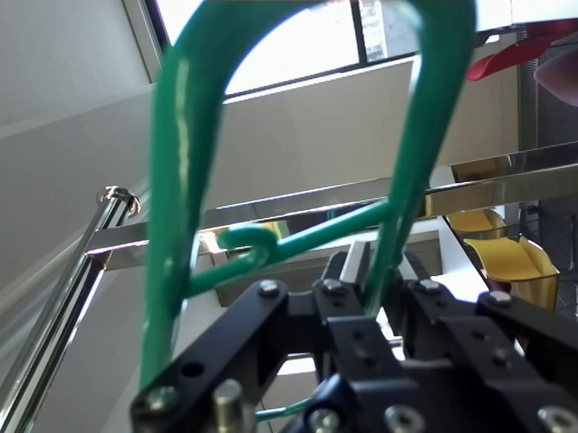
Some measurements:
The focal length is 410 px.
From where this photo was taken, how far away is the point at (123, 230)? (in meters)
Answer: 0.32
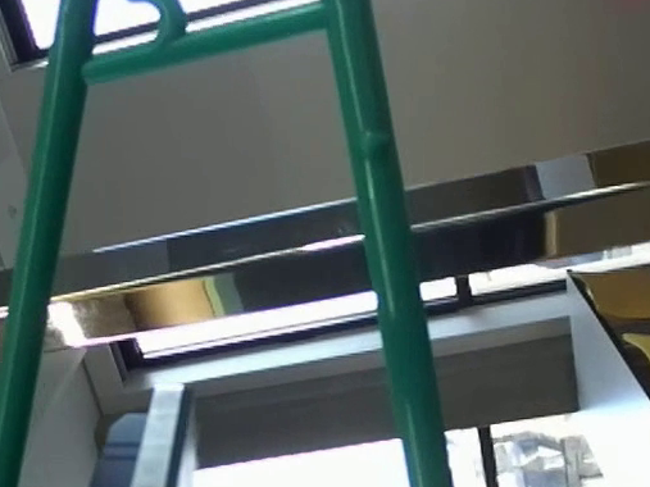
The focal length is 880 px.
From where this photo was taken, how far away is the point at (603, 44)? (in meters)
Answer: 3.41
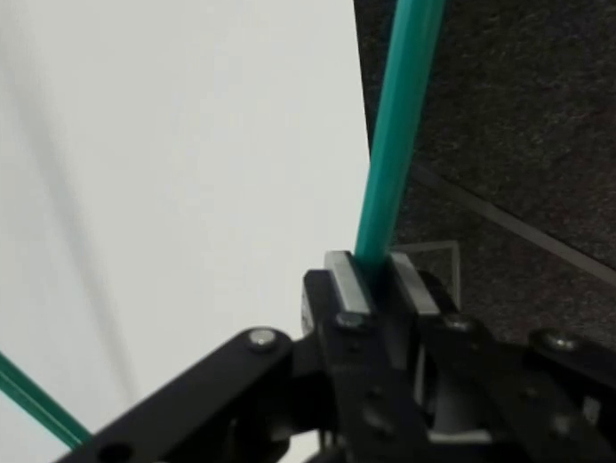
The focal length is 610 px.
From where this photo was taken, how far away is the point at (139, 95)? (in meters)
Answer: 0.31
